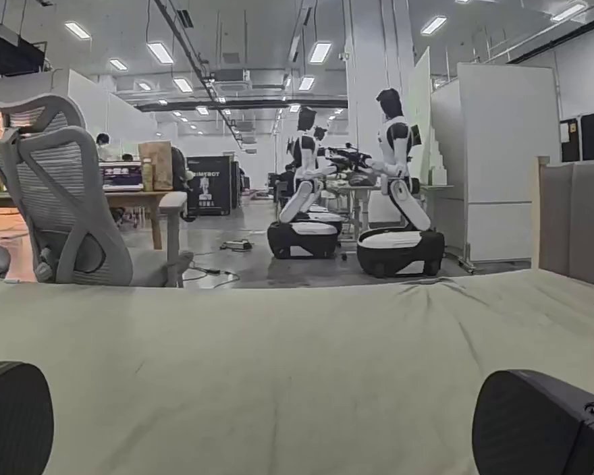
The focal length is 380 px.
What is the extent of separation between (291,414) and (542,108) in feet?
11.44

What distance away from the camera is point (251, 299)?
1.00m

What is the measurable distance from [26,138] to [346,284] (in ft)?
7.95

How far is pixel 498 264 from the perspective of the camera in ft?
9.97

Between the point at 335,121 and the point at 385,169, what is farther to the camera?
the point at 335,121

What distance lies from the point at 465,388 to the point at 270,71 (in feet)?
27.54

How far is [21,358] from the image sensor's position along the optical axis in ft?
1.79

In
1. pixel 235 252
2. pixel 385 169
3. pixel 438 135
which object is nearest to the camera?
pixel 385 169

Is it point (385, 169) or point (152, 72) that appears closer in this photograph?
point (385, 169)

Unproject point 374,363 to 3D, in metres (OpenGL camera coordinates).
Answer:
(0.132, -0.213, -0.625)

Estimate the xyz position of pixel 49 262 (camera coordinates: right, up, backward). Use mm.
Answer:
(-762, -99, -1034)

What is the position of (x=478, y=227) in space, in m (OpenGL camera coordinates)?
(1.532, 0.056, -3.043)

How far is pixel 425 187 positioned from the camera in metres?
3.47

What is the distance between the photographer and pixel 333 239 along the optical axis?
3800 millimetres

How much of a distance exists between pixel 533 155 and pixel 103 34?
7.77 metres

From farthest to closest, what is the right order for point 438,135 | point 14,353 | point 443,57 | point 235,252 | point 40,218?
point 443,57 > point 235,252 > point 438,135 > point 40,218 > point 14,353

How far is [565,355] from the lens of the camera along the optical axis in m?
0.56

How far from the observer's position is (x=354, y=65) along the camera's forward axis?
18.866 ft

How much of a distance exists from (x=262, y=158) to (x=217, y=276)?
4.84 meters

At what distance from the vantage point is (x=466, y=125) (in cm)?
293.1

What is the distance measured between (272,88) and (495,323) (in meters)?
8.03

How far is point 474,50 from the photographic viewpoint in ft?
23.25

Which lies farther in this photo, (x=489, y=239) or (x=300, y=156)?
(x=300, y=156)
